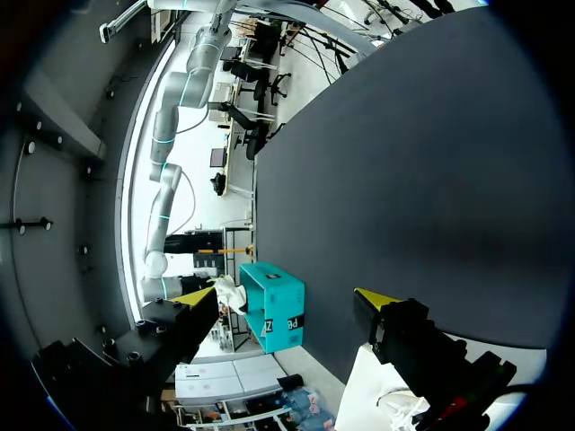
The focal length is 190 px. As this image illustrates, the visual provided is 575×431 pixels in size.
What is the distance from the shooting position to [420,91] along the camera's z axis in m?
0.248

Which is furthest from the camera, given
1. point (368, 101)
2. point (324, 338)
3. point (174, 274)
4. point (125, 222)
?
point (174, 274)

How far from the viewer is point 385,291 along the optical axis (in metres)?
0.357

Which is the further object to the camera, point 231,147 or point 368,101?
point 231,147

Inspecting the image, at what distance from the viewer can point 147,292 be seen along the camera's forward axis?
550 millimetres

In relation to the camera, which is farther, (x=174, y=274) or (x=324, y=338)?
(x=174, y=274)

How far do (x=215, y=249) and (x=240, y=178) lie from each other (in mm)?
1427

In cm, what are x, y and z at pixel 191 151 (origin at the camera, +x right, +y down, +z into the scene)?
(-170.8, -125.6, 299.7)

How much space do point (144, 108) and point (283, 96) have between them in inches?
103.25

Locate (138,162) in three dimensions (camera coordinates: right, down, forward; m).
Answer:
(-2.690, -1.050, 2.593)

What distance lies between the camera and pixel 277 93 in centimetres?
291.4

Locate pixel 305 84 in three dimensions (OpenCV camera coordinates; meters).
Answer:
(0.272, -1.816, 2.064)

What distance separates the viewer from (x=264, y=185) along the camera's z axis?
3.539 feet

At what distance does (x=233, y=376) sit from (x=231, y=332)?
87.1 centimetres

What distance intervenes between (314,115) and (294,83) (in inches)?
95.63

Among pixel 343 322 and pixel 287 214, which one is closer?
pixel 343 322

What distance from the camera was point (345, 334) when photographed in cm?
45.5

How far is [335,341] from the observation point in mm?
488

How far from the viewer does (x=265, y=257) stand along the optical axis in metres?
1.048

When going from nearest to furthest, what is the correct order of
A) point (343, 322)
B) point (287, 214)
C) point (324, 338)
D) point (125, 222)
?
1. point (343, 322)
2. point (324, 338)
3. point (287, 214)
4. point (125, 222)

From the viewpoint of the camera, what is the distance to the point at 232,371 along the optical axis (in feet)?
7.831

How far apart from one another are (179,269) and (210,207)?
1.268 metres

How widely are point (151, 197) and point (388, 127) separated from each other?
3.538 meters
